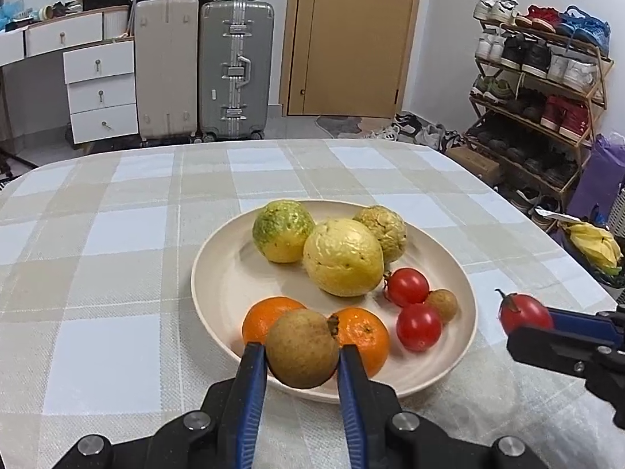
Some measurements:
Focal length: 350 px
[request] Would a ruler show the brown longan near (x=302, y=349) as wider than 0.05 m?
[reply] Nope.
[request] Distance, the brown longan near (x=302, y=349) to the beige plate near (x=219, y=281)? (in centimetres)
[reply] 18.5 cm.
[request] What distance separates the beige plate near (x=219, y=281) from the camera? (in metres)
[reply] 0.288 m.
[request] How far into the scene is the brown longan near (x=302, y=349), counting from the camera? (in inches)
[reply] 4.6 in.
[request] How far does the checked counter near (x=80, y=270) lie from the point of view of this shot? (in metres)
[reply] 0.292 m.
